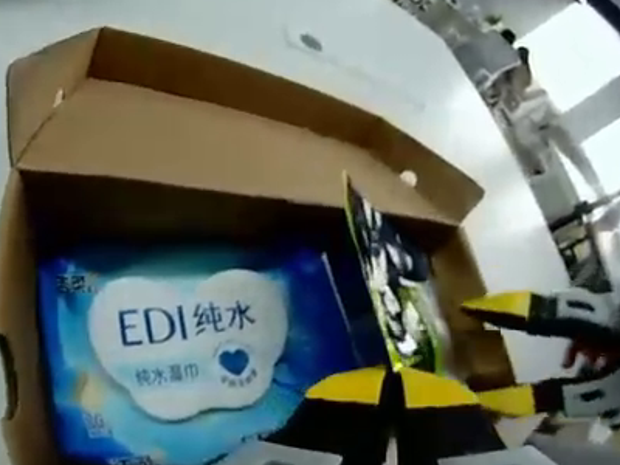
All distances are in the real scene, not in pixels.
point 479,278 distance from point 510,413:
0.4 ft
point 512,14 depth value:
12.0 ft
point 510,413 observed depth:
0.5 ft
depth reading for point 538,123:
11.7 ft
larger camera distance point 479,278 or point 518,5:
point 518,5
